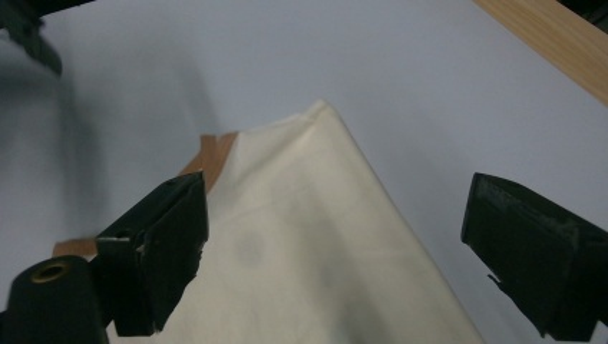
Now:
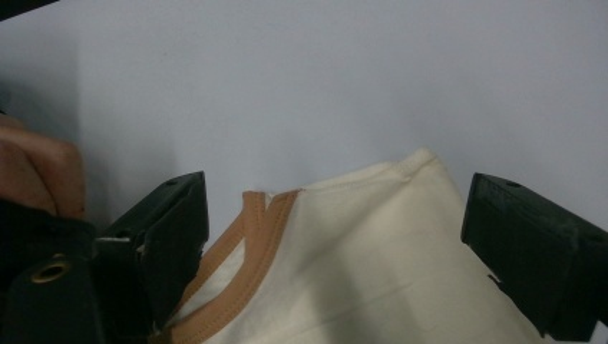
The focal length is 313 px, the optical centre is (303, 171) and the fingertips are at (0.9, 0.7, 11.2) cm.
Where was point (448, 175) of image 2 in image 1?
[338, 117]
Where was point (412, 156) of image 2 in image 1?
[314, 105]
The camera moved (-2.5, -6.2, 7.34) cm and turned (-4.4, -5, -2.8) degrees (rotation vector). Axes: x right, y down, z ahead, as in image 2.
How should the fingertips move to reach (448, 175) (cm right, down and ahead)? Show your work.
Same point in image 1: (338, 117)
Lens distortion: small
With the camera's turn undone = (338, 117) rotated by (4.4, 5, 2.8) degrees = (370, 93)
Disparity in y = 93 - 175 = -82 px
Pixels from centre = 93 - 171 = -78 px
Depth = (focal length * move down - pixels from centre * move ahead) / disparity = (313 * (-6.2) - (-78) * 7.34) / (-82) = (-1940.6 - (-572.52)) / (-82) = -1368.08 / (-82) = 16.7 cm
Right of the camera = (x - centre x) * depth / focal length = (448 - 303) * 16.7 / 313 = 7.7 cm
Down from the camera = (y - centre y) * depth / focal length = (175 - 171) * 16.7 / 313 = 0.2 cm
From the fingertips = (right, down, depth) - fingertips = (7.7, 0.2, 16.7) - (0.9, 0.7, 11.2) = (6.8, -0.5, 5.5) cm
Between the fingers? no
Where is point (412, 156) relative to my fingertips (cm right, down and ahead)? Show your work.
Same point in image 1: (314, 105)
Lens distortion: small
With the camera's turn undone = (314, 105) rotated by (4.4, 5, 2.8) degrees = (346, 80)
Disparity in y = 80 - 156 = -76 px
Pixels from centre = 80 - 171 = -91 px
Depth = (focal length * move down - pixels from centre * move ahead) / disparity = (313 * (-6.2) - (-91) * 7.34) / (-76) = (-1940.6 - (-667.94)) / (-76) = -1272.66 / (-76) = 16.7 cm
Right of the camera = (x - centre x) * depth / focal length = (412 - 303) * 16.7 / 313 = 5.8 cm
Down from the camera = (y - centre y) * depth / focal length = (156 - 171) * 16.7 / 313 = -0.8 cm
From the fingertips = (right, down, depth) - fingertips = (5.8, -0.8, 16.7) - (0.9, 0.7, 11.2) = (4.9, -1.5, 5.5) cm
Between the fingers? no
